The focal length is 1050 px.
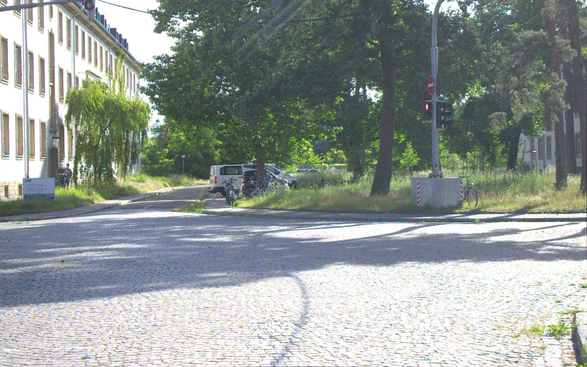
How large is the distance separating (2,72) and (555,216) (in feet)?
87.8

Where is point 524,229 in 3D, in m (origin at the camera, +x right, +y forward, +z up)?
(5.46, 24.53, -1.16)

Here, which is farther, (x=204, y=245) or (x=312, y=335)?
(x=204, y=245)

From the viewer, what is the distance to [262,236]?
23.2 meters

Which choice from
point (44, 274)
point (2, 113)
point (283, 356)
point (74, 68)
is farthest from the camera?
point (74, 68)

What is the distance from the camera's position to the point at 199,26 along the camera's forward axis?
184ft

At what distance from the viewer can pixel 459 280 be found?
45.8 ft

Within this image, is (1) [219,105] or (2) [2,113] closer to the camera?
(2) [2,113]

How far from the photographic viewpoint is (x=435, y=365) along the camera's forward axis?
26.7ft

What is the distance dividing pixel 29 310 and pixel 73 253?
782 centimetres

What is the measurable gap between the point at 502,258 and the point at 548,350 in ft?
27.7

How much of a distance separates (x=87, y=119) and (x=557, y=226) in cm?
4134

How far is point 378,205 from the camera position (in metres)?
34.1

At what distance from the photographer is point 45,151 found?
55.3 metres

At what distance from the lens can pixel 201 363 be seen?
818 cm

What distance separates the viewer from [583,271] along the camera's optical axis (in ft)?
51.0

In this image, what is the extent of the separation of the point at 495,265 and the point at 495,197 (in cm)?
2266

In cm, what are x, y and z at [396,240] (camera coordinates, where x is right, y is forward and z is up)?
(216, 2148, -124)

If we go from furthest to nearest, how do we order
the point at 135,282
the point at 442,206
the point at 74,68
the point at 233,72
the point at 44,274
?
the point at 74,68 > the point at 233,72 > the point at 442,206 > the point at 44,274 > the point at 135,282

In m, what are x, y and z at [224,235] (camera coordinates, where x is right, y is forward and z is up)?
(-1.50, 23.52, -1.23)

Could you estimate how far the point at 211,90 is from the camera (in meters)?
52.5

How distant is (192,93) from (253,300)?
41.2m

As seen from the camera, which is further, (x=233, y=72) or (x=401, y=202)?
(x=233, y=72)
